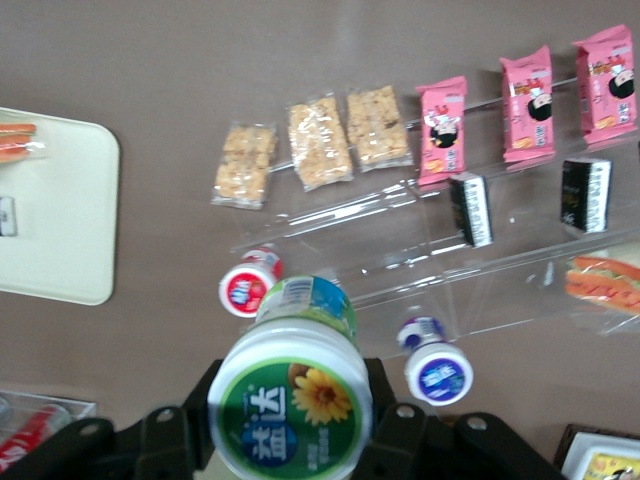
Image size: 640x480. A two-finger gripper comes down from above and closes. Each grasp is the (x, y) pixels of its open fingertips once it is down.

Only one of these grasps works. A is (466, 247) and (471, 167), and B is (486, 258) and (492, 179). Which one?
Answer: A

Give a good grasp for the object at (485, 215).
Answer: [[466, 247], [471, 167]]

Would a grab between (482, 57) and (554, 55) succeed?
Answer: No

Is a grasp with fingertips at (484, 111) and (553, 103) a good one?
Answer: Yes

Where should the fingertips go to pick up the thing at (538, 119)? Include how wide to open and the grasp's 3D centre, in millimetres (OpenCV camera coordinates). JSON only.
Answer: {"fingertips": [[486, 121], [554, 125]], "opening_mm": 86, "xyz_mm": [245, -147, 478]}

